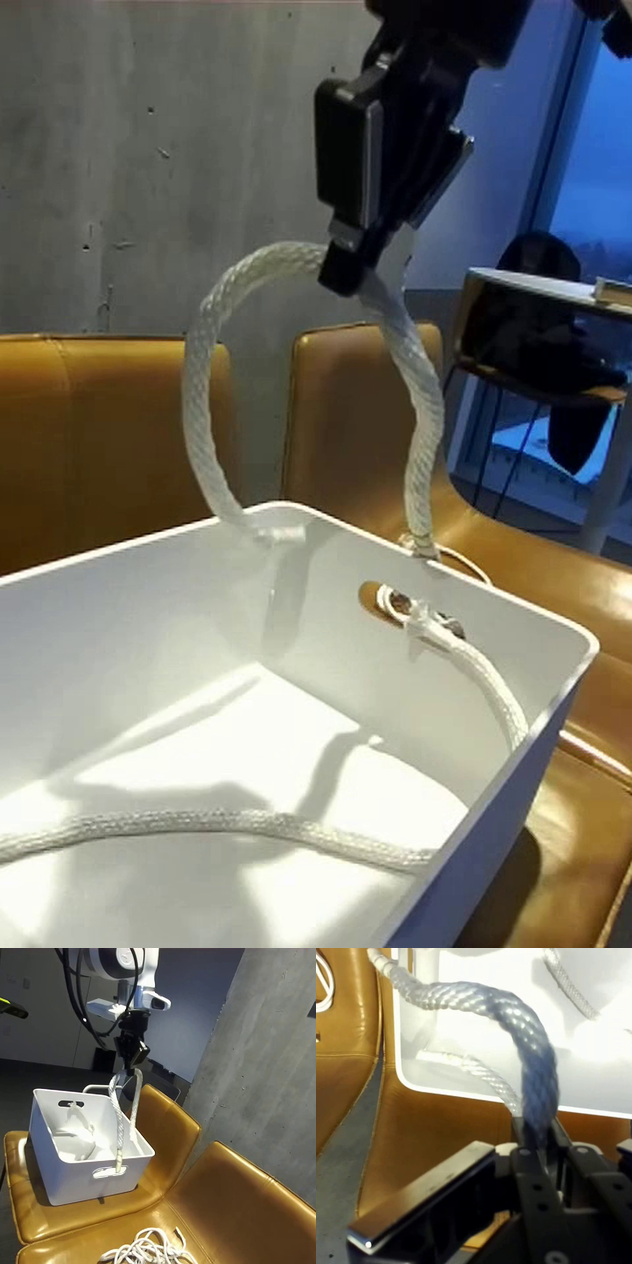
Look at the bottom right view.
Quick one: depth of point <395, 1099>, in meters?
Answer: Point <395, 1099> sits about 0.497m away.
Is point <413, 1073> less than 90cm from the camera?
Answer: Yes
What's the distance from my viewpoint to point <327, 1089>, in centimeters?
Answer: 47.9cm.
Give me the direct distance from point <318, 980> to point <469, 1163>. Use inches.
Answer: That's roughly 19.0in.
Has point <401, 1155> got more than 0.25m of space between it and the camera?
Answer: Yes
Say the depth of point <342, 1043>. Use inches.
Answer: It's about 20.7in away.
